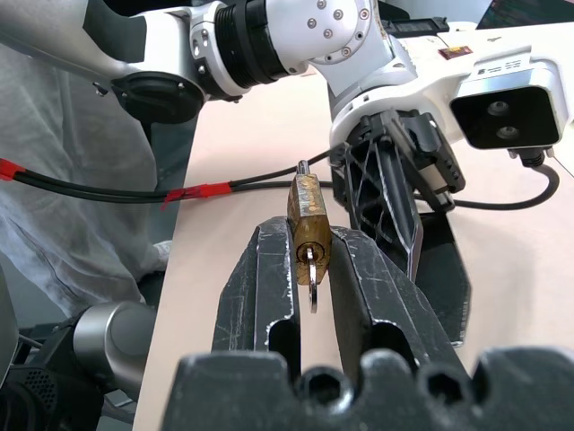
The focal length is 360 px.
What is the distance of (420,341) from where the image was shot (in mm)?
58

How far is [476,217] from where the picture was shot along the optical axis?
307 mm

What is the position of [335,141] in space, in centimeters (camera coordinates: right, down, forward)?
(3.2, -4.4, 21.5)

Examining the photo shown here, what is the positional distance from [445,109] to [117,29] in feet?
0.688

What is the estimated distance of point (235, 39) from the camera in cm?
24.1

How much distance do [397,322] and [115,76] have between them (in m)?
0.256

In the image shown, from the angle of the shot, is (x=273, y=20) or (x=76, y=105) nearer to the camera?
(x=273, y=20)

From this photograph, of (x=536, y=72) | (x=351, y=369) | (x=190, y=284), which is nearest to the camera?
(x=351, y=369)

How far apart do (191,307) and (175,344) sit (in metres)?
0.029

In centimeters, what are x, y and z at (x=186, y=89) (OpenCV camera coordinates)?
(-7.0, -9.0, 25.9)

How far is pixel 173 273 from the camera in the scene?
0.290 m

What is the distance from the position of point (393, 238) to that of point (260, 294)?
0.090 metres

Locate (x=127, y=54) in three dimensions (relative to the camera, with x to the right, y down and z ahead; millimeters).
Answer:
(-105, -108, 241)

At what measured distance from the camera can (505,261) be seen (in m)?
0.276

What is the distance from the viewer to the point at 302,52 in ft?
0.764

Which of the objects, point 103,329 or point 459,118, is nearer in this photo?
point 459,118

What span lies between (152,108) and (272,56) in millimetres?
99

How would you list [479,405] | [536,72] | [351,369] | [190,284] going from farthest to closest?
[190,284], [536,72], [351,369], [479,405]

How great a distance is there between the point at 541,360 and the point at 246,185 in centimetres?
31.7

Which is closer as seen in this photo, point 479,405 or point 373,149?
point 479,405

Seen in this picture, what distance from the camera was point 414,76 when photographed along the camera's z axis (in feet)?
0.706

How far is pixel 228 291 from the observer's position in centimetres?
6.7

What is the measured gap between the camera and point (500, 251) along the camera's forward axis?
0.926ft
